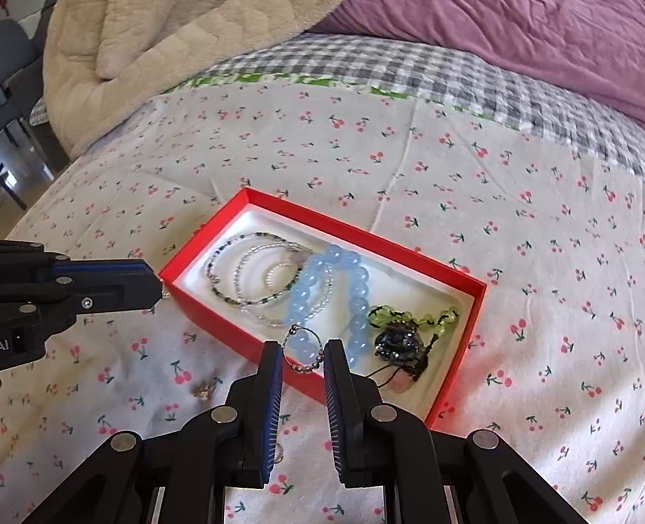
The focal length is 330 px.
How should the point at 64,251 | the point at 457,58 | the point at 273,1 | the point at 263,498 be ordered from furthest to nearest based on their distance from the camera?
the point at 273,1 > the point at 457,58 > the point at 64,251 > the point at 263,498

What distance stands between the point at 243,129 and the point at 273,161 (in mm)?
102

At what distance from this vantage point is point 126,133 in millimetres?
466

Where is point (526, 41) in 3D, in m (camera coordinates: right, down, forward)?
(0.341, -0.360, 0.380)

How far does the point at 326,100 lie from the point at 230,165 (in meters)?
0.14

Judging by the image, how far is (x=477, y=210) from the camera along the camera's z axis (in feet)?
0.84

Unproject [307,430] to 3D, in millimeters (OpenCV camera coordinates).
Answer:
(-8, 101, 182)

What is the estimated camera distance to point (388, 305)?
193 mm

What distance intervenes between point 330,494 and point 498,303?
6.75 inches

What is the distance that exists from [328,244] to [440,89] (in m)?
0.26

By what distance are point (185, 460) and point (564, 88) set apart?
632mm

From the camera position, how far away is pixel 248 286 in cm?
20.5

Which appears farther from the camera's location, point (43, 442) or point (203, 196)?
point (203, 196)

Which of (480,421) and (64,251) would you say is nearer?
(480,421)

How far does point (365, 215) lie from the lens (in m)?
0.27

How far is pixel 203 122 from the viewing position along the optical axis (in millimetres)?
396

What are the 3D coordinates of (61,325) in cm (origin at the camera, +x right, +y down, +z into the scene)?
(-9.6, 2.4, 9.4)

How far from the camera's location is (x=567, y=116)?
0.30 m

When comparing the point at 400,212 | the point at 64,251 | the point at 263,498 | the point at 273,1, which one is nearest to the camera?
the point at 263,498

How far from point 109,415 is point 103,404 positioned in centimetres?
1.0

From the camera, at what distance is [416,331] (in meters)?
0.18

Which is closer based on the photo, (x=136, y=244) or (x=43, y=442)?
(x=43, y=442)

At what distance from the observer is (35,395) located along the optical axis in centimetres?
18.9
